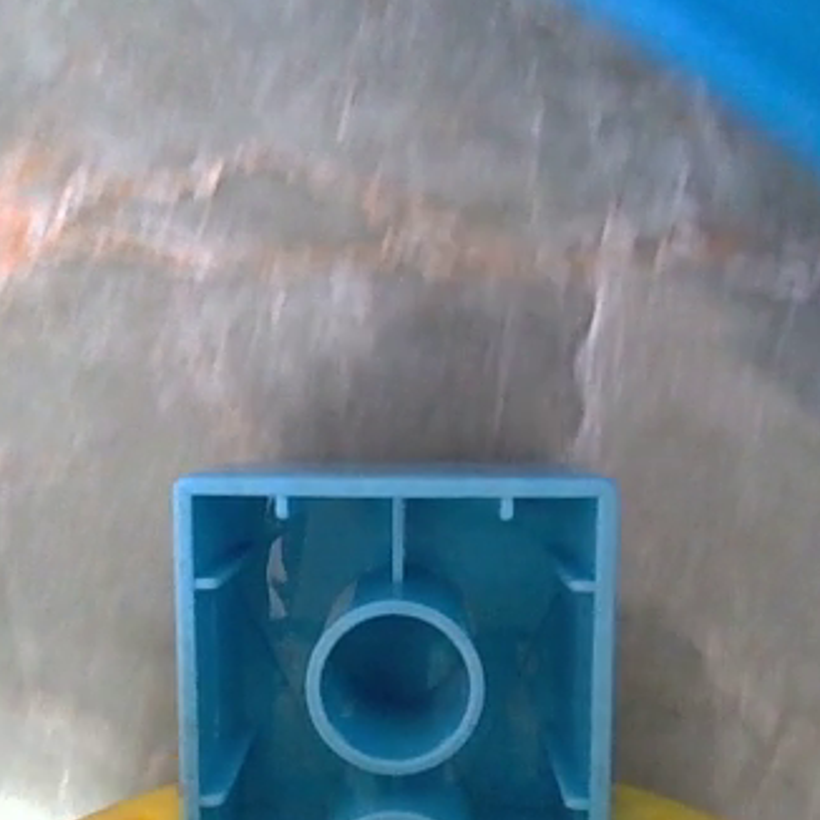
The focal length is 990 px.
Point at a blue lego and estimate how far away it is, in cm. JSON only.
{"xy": [396, 635], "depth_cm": 8.5}
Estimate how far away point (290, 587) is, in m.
0.088
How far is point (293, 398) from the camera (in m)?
0.094
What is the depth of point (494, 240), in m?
0.093
